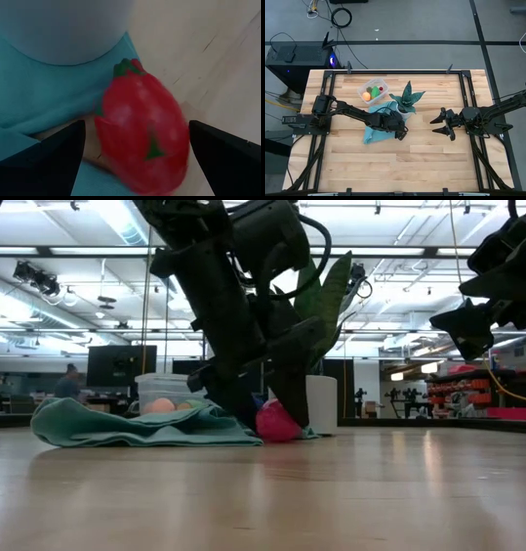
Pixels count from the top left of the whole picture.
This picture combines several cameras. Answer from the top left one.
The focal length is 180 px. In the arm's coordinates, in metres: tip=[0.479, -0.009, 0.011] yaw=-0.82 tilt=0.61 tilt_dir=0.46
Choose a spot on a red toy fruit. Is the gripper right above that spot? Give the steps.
Red toy fruit: pixel (143, 135)
Where the gripper would land: (138, 130)
Offset right in the image: about -0.006 m, after correcting for the viewing angle (in raw pixels, the point is right of the landing spot)
Offset up in the image: about -0.004 m
Image right, in the arm's axes = (cos(yaw), sin(yaw)) = (cos(-0.82), sin(-0.82)) = (0.682, -0.731)
Image up, in the arm's axes = (-sin(yaw), cos(yaw)) = (0.731, 0.682)
Move = offset right * image right + offset up * image up = -0.006 * (0.682, -0.731) + (-0.004) * (0.731, 0.682) = (-0.007, 0.002) m
New position = tip + move = (0.479, -0.009) + (-0.007, 0.002) = (0.472, -0.007) m
Distance to move = sqrt((-0.007)^2 + 0.002^2) = 0.007 m
Lined up (within 0.02 m)? 0.007 < 0.02, so yes
